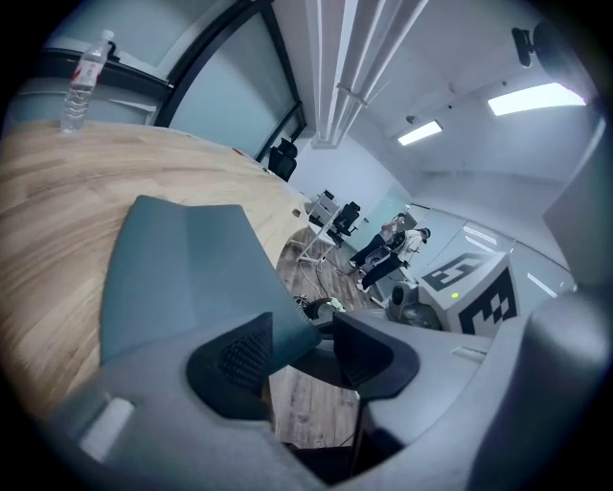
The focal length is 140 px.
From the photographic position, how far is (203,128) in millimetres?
854

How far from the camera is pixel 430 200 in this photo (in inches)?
123.44

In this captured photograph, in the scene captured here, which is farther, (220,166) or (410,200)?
(410,200)

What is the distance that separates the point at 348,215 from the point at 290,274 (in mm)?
2943

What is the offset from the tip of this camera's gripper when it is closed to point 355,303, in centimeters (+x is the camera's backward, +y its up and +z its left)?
(-197.0, -86.7, -76.3)

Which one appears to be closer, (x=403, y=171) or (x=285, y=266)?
(x=285, y=266)

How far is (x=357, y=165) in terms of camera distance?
3.632m

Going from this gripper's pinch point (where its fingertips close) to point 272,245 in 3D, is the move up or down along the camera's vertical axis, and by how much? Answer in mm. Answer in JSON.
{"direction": "up", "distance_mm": 52}

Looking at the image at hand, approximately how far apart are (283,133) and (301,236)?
1916 mm

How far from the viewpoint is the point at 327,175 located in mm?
3743

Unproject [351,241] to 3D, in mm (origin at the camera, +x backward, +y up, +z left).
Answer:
(-4447, 90, -1454)

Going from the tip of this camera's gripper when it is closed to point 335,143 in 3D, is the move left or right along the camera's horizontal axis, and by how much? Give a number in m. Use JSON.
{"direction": "right", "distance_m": 0.740}

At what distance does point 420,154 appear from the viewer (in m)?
2.951

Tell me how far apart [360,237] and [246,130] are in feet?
13.180

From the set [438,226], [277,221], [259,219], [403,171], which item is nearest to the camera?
[259,219]

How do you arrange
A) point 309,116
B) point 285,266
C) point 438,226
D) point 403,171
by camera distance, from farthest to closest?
1. point 403,171
2. point 438,226
3. point 309,116
4. point 285,266

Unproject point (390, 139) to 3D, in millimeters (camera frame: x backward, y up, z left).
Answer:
(-3255, 2984, -2405)

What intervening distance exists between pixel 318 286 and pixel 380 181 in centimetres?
368.7

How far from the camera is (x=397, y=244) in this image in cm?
232.1

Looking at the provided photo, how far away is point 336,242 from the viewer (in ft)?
12.999

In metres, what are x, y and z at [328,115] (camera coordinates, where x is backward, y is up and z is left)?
(-1.997, 2.216, -0.381)

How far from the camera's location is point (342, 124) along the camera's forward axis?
2127 mm

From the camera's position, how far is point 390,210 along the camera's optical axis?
13.273ft

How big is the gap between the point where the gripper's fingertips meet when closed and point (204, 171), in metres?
0.429

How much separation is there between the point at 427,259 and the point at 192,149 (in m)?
3.642

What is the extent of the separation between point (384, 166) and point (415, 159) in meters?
1.088

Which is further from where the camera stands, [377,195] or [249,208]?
[377,195]
